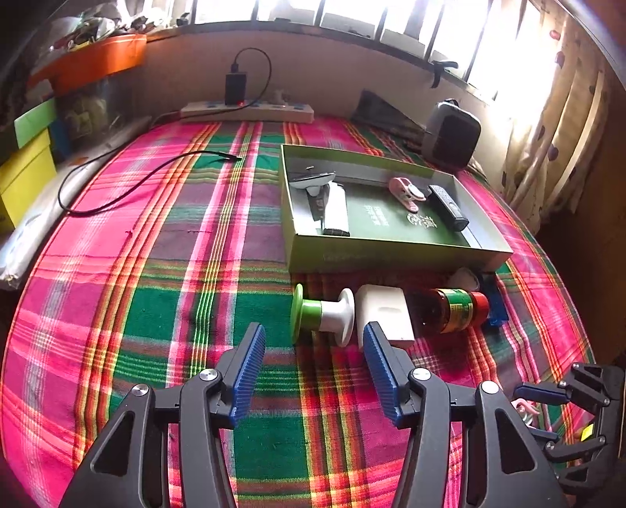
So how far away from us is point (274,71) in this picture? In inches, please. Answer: 15.5
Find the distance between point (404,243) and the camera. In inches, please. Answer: 6.2
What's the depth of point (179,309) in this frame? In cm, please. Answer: 13.5
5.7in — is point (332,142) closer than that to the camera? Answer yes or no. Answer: no
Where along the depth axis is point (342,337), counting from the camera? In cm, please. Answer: 12.8
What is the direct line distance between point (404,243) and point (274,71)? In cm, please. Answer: 49.2
